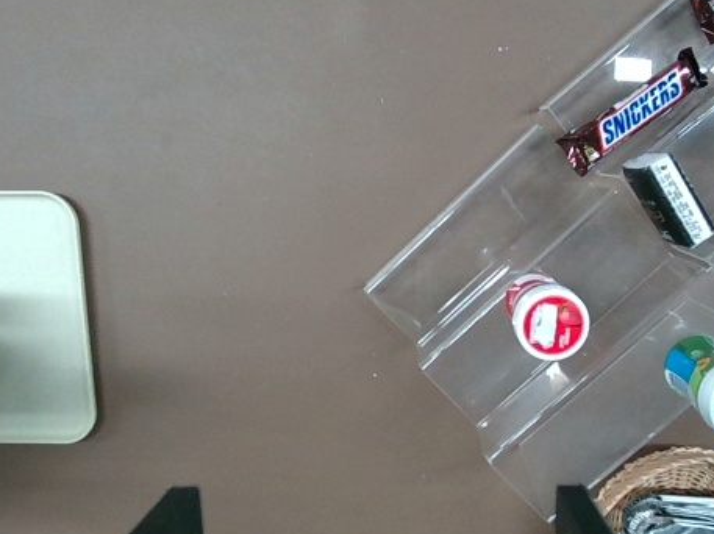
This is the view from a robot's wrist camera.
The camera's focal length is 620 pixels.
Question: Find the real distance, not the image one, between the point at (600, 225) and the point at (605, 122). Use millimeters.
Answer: I'd say 123 millimeters.

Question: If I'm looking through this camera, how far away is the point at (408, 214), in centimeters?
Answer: Somewhere near 59.1 centimeters.

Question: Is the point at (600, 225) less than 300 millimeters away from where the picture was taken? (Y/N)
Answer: N

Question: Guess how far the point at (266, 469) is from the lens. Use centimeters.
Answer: It's roughly 64.7 centimeters from the lens.

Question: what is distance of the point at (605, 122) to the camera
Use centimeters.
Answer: Maybe 47.9 centimeters.

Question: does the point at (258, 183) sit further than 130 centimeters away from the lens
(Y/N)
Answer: N

